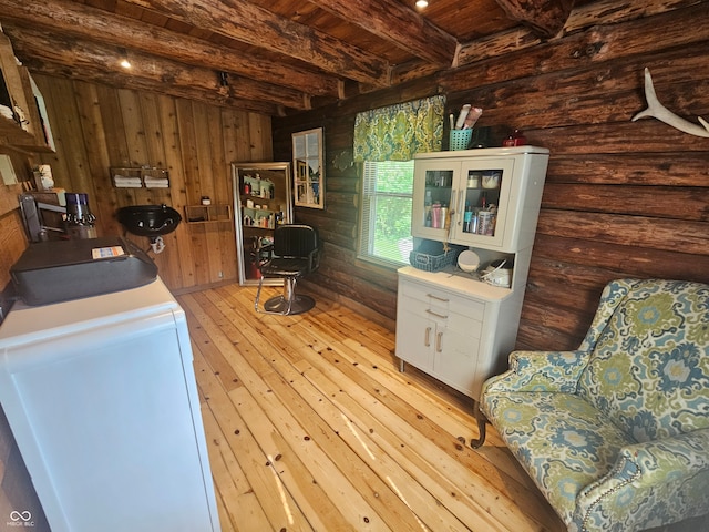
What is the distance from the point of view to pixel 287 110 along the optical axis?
3.73 m

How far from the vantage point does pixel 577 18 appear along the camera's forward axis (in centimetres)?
154

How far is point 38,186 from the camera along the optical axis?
1994mm

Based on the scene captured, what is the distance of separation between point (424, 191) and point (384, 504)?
1.80m

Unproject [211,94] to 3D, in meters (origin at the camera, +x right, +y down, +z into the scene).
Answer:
(-1.50, -1.79, 3.18)

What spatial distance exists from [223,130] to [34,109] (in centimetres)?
210

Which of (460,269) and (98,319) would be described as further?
(460,269)

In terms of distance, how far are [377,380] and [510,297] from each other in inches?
43.6

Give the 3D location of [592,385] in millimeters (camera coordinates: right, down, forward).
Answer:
(1134, 569, 1453)

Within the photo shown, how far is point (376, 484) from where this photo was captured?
4.93 ft

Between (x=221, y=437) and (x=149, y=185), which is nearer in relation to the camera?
(x=221, y=437)

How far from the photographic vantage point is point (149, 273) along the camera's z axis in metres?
1.05

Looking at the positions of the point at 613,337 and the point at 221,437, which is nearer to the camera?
the point at 613,337

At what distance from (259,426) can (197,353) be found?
1.05 metres

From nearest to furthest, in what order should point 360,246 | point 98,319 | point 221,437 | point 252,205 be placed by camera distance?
point 98,319 < point 221,437 < point 360,246 < point 252,205

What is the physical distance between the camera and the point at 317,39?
204 cm

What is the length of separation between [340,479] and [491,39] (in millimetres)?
2640

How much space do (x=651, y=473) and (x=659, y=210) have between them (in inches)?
47.0

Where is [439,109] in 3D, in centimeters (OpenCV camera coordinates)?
(61, -113, 220)

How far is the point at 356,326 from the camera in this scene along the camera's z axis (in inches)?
121

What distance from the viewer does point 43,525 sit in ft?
2.97

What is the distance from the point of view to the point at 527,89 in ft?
5.84

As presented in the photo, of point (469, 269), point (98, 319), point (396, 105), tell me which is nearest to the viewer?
point (98, 319)
